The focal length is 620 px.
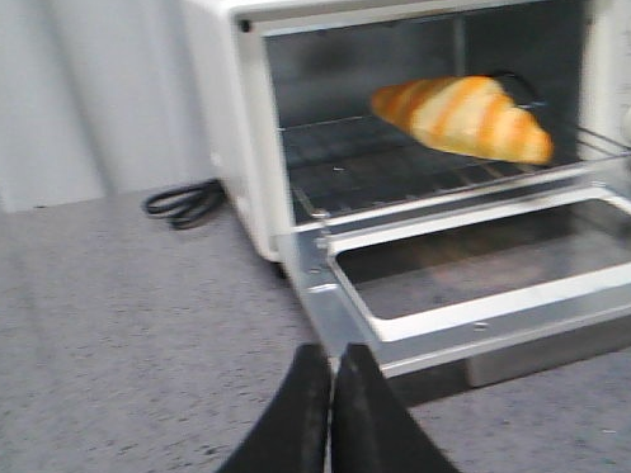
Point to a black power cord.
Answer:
(185, 202)

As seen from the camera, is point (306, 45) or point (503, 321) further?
point (306, 45)

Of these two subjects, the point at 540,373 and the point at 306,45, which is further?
the point at 306,45

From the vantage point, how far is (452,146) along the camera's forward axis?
1.487ft

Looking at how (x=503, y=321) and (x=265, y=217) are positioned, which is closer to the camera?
(x=503, y=321)

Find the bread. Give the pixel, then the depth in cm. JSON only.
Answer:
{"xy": [465, 119], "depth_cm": 44.3}

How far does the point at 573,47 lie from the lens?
49.6cm

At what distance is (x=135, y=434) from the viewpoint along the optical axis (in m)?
0.345

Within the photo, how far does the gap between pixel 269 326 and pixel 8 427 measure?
0.160 metres

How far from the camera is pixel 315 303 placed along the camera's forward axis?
1.231ft

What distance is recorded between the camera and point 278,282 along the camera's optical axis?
1.554 ft

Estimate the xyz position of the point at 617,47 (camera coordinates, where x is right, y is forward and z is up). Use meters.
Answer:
(0.227, 0.463, 0.142)

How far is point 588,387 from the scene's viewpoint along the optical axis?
0.342 meters

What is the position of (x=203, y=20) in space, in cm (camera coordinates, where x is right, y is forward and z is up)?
(-7.8, 43.8, 15.2)

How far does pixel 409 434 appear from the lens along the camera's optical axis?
0.270 feet

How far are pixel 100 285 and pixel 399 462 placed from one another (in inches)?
17.91

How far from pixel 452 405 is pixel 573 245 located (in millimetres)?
205

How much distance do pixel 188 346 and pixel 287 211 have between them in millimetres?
111

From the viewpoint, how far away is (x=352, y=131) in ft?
2.023
